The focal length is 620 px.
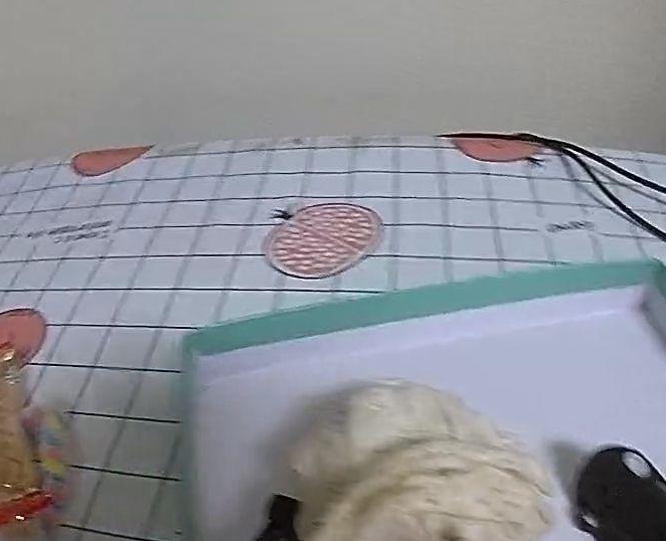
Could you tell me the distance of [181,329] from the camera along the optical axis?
31.0cm

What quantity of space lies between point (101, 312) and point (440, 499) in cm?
23.4

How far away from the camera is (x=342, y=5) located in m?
0.426

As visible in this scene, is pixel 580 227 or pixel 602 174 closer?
pixel 580 227

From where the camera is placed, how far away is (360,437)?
0.184 meters

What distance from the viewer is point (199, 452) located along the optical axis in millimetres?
246

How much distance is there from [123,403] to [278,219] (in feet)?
0.503

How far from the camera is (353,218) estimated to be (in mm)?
369

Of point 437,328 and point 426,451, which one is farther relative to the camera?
point 437,328

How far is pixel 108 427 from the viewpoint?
263mm

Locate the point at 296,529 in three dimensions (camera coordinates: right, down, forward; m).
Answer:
(-0.011, 0.080, 0.181)

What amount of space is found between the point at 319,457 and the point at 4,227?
1.117ft

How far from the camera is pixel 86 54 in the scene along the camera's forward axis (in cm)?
45.9

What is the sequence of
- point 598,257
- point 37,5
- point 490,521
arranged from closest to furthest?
point 490,521, point 598,257, point 37,5

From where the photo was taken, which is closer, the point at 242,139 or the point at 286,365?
the point at 286,365

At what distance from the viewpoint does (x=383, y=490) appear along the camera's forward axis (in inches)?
6.29

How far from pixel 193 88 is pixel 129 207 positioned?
12.4 centimetres

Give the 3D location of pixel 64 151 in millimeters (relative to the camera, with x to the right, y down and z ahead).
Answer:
(-232, -113, 507)

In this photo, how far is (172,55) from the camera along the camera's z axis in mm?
458

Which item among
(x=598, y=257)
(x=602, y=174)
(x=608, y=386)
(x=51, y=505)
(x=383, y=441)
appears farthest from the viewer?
(x=602, y=174)

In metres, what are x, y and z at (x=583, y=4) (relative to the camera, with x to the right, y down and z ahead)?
(0.184, -0.201, 0.400)

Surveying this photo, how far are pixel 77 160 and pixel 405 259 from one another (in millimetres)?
291

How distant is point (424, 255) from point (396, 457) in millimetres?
185
